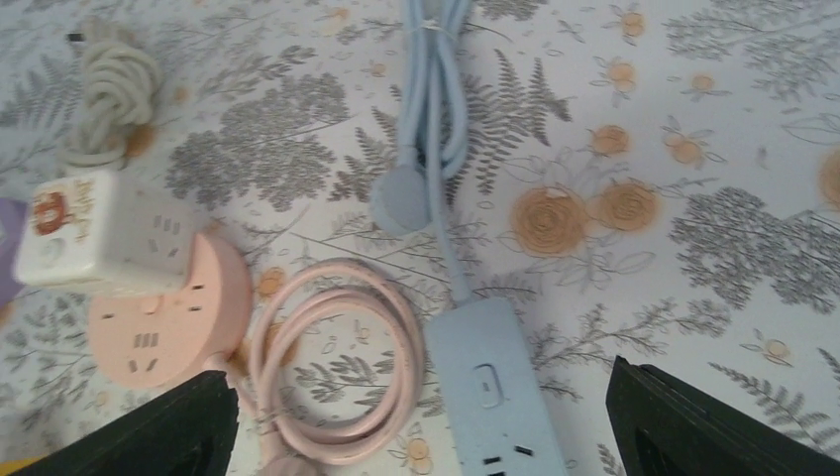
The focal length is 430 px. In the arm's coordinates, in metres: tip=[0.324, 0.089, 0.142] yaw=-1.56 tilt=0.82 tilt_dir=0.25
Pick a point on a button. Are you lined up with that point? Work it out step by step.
Button: at (485, 376)
Spot straight below the gripper: (490, 393)
Error right in the picture ≈ -0.002 m
Error up in the picture ≈ 0.007 m
Picture right, in the arm's axes = (cos(yaw), sin(yaw)) = (cos(-1.56), sin(-1.56)) = (0.011, -1.000)
Picture up, in the arm's axes = (-sin(yaw), cos(yaw)) = (1.000, 0.011)
Move = error right · picture right + error up · picture up = -0.002 · (0.011, -1.000) + 0.007 · (1.000, 0.011) = (0.007, 0.002) m
Goal = tip + move = (0.324, 0.089) + (0.007, 0.002) = (0.331, 0.091) m
Length of the move = √(0.007² + 0.002²) = 0.007 m
Lined up (within 0.02 m)? 0.007 < 0.02, so yes
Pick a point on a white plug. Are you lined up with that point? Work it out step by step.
White plug: at (109, 232)
Spot straight below the gripper: (490, 393)
Error right in the picture ≈ -0.174 m
Error up in the picture ≈ 0.073 m
Picture right, in the arm's axes = (cos(yaw), sin(yaw)) = (cos(-1.56), sin(-1.56)) = (0.011, -1.000)
Picture up, in the arm's axes = (-sin(yaw), cos(yaw)) = (1.000, 0.011)
Move = error right · picture right + error up · picture up = -0.174 · (0.011, -1.000) + 0.073 · (1.000, 0.011) = (0.071, 0.175) m
Goal = tip + move = (0.324, 0.089) + (0.071, 0.175) = (0.395, 0.264) m
Length of the move = √(0.071² + 0.175²) = 0.189 m
Lined up (within 0.02 m)? 0.189 ≥ 0.02, so no
